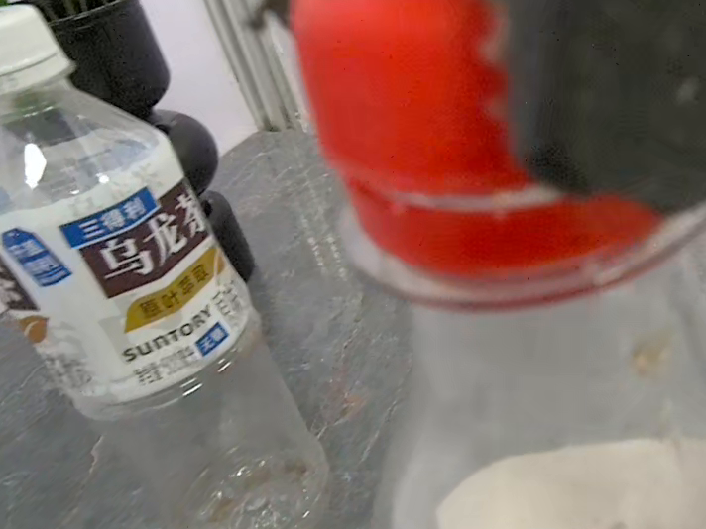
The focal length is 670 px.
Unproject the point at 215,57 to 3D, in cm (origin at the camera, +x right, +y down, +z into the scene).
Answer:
(-11.9, -18.9, 73.3)

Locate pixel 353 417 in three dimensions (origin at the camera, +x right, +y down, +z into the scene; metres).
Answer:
(0.004, 0.075, 0.376)

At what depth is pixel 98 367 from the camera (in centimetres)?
26.1

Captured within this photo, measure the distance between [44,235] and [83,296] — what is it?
2.1 cm

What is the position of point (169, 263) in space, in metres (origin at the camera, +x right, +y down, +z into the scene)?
(-0.054, -0.001, 0.253)

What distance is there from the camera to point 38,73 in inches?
9.36

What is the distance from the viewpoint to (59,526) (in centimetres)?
38.7

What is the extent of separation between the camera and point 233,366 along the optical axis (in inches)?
11.04

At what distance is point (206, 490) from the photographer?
303mm

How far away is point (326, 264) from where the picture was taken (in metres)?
0.504

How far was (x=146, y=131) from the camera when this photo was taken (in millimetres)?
261

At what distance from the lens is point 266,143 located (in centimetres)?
71.8

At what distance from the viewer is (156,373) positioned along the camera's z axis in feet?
0.869
